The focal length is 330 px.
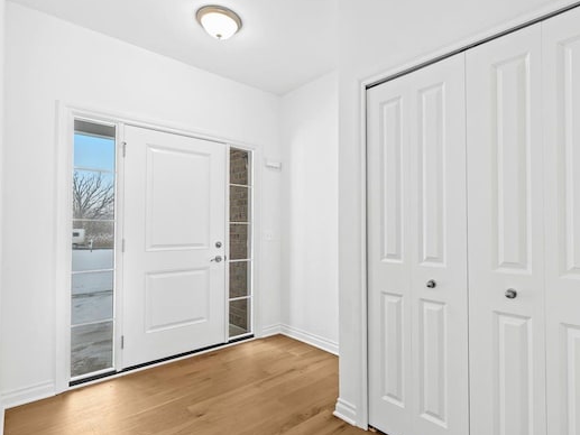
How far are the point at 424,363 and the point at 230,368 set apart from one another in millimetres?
1738

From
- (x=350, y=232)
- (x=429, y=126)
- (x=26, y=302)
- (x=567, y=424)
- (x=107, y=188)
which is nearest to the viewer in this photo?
(x=567, y=424)

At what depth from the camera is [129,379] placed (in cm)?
270

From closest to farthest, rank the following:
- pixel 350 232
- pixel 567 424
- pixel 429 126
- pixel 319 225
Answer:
1. pixel 567 424
2. pixel 429 126
3. pixel 350 232
4. pixel 319 225

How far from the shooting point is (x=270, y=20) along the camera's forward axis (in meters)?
2.55

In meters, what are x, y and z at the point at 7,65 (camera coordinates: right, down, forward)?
(-1.87, -1.01, 2.42)

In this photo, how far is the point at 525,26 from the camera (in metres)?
1.34

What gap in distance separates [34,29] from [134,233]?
1577mm

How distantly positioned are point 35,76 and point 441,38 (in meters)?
2.67

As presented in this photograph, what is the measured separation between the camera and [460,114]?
5.02 ft

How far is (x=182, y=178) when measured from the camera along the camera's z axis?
3.17 metres

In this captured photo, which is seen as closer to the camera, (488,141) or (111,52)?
(488,141)

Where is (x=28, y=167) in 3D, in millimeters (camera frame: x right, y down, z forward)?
(-1777, -339, 2455)

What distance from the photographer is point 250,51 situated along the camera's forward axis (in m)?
2.97

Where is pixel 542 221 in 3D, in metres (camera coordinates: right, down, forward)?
(1.02, 0.02, 1.27)

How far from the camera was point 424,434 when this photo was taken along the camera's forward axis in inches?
64.7

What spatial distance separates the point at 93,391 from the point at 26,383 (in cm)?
41

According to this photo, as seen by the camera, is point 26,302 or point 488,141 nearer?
point 488,141

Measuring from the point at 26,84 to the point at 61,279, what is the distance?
1370mm

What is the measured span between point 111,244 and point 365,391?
2247 millimetres

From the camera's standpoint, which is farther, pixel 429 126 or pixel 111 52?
pixel 111 52

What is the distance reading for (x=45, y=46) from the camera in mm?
2557

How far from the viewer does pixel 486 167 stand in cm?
144
